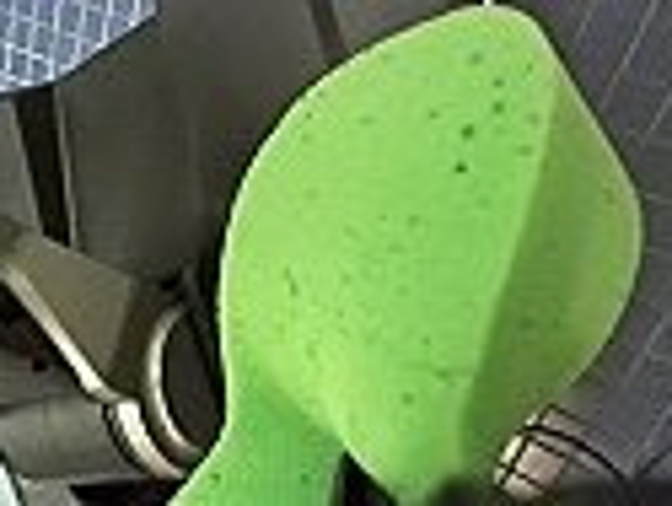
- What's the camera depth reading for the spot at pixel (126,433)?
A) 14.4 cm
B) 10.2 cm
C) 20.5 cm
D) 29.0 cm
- D
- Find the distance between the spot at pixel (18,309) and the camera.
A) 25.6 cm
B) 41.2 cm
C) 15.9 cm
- A
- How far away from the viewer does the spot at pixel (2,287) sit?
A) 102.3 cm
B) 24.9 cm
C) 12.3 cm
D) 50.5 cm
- B
